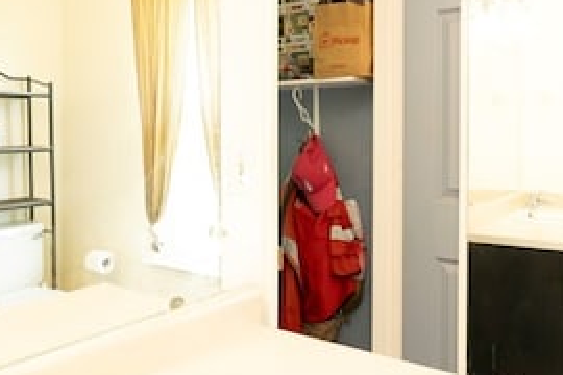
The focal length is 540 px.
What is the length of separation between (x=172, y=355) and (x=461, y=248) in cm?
111

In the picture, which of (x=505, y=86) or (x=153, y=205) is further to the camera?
(x=505, y=86)

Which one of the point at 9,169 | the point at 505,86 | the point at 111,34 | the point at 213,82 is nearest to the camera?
the point at 9,169

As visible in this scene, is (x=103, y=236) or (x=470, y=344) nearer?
(x=103, y=236)

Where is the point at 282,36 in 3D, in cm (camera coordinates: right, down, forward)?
(0, -67, 234)

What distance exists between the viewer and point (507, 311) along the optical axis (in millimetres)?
1739

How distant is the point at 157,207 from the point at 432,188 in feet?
3.42

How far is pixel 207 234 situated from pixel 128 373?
37 centimetres

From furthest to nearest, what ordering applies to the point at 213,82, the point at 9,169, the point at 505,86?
the point at 505,86 > the point at 213,82 > the point at 9,169

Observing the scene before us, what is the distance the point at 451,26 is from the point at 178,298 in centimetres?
126

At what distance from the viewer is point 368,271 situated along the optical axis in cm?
226

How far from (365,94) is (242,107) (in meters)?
1.06

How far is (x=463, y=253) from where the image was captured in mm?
1780

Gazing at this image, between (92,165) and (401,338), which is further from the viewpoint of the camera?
(401,338)

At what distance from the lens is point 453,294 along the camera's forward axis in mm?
1810

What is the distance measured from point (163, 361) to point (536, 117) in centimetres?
132

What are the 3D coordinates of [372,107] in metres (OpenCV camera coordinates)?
(0.36, -0.32, 2.15)

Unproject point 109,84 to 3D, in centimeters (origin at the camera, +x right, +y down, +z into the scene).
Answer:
(-33, -20, 102)

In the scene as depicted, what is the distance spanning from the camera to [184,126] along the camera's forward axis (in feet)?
3.87

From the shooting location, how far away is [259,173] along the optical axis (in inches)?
49.9

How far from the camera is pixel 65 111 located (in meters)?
0.93

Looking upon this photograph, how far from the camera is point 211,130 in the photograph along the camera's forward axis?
1.21m

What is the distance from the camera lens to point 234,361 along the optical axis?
1.04 m
